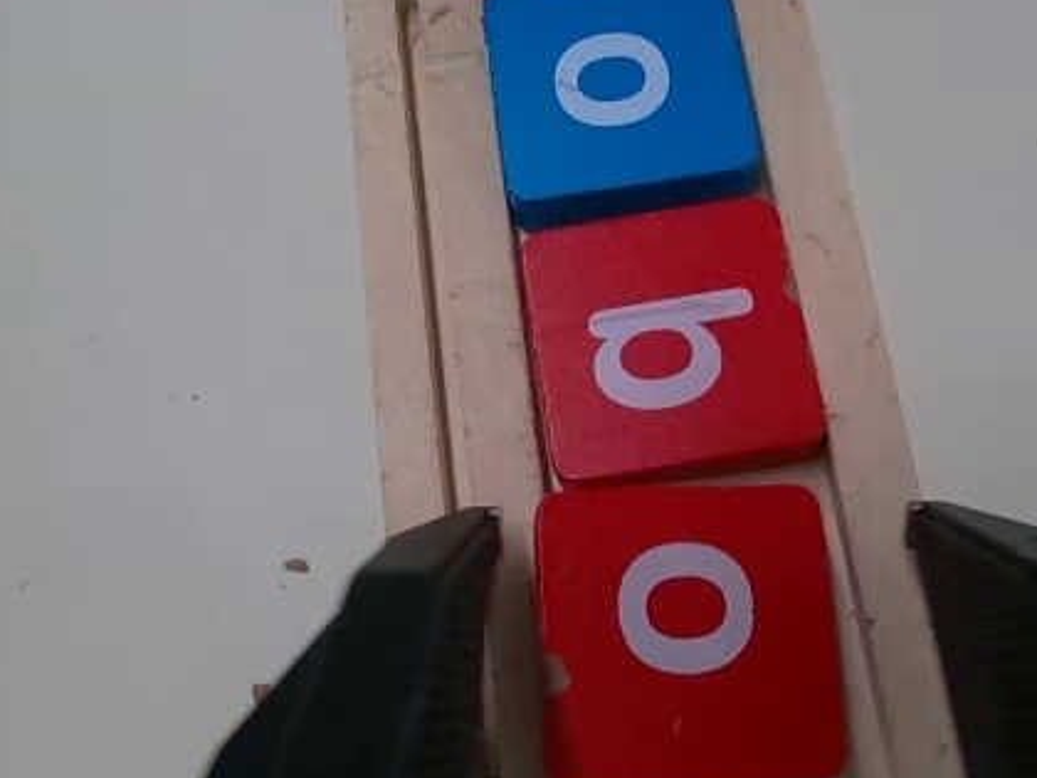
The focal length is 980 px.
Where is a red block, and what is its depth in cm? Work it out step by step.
Pixel: (685, 596)
Edges: (544, 647), (835, 630)
Apparent size = sqrt((835 - 544)^2 + (647 - 630)^2) = 291 px
Actual size: about 2.9 cm
Distance = focal length * actual size / apparent size = 980 * 2.9 / 291 = 9.8 cm
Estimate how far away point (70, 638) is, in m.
0.12
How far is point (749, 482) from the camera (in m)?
0.11
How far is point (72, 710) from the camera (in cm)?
11.5
